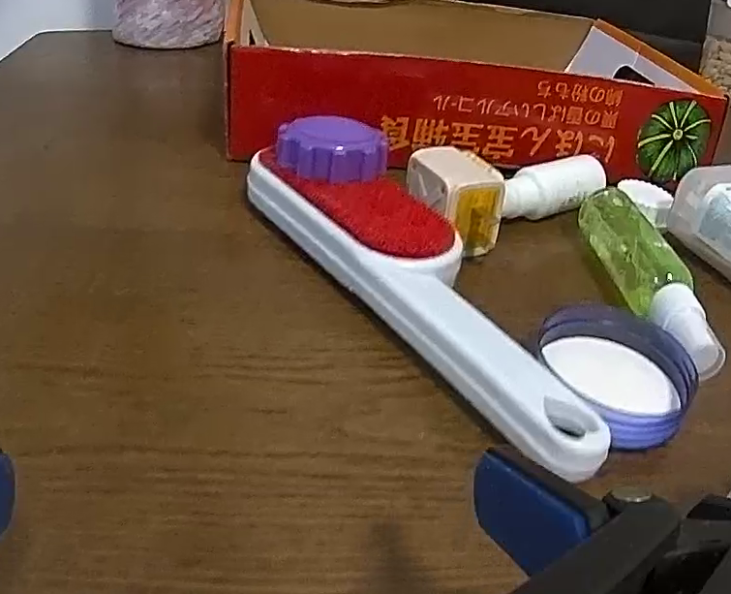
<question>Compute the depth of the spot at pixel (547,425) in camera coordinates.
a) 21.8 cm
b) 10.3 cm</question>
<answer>a) 21.8 cm</answer>
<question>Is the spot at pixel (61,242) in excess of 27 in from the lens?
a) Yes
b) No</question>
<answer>b) No</answer>
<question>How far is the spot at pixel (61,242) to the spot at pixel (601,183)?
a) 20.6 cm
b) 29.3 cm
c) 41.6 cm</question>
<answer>b) 29.3 cm</answer>
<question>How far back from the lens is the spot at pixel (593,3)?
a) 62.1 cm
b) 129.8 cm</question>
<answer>a) 62.1 cm</answer>
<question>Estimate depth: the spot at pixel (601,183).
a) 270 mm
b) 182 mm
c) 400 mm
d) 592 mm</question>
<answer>c) 400 mm</answer>
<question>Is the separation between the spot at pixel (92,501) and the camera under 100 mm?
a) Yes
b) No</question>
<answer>b) No</answer>
